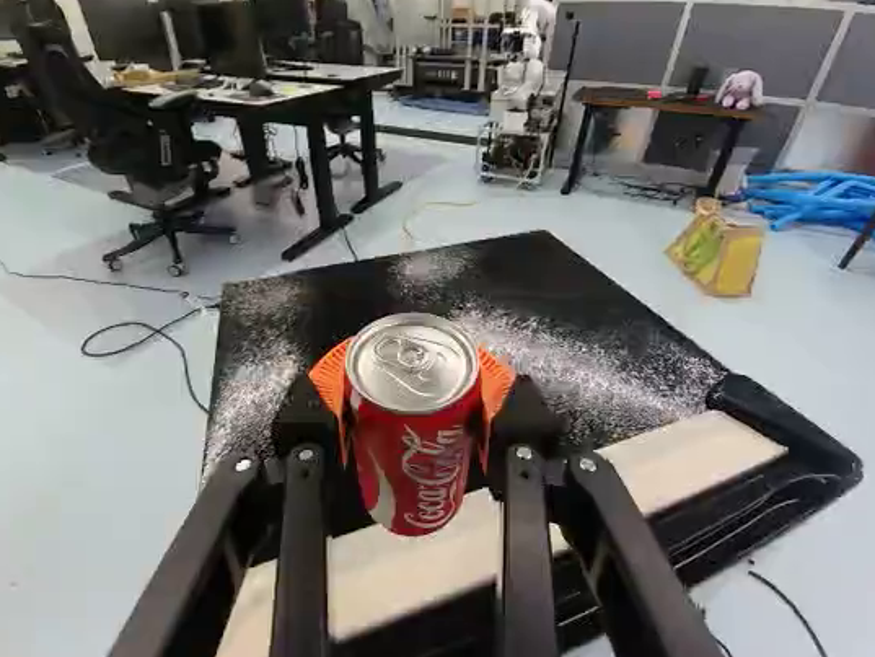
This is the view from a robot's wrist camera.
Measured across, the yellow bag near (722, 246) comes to 0.40 m.
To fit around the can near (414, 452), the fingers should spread 0.04 m.
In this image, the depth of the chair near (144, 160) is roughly 1.68 m.
